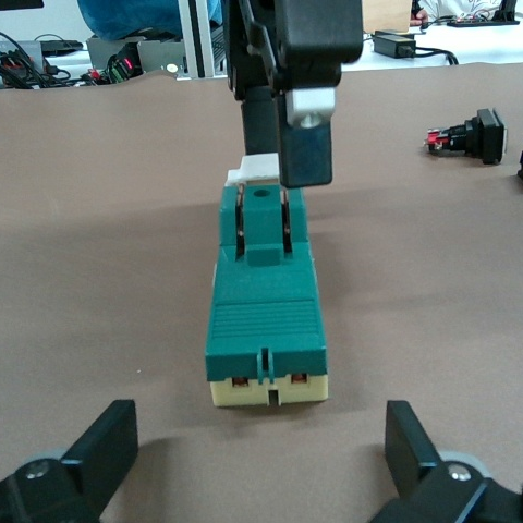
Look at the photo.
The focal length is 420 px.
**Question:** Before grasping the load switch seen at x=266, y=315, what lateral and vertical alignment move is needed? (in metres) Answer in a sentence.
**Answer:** For a straight-on approach to the load switch seen at x=266, y=315, shift the end effector 0.003 meters right and 0.044 meters up.

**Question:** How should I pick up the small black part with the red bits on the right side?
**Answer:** Grip it gently by its solid black body and avoid pressing on the red end.

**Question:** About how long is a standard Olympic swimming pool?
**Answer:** 50 metres

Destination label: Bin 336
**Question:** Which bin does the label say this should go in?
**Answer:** Bin 336

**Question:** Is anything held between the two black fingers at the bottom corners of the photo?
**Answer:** No, nothing

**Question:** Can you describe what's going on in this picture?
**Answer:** A green and cream electrical device sits on a brown work surface, with a black robot arm part reaching down behind it and two black gripper fingers in the lower corners.

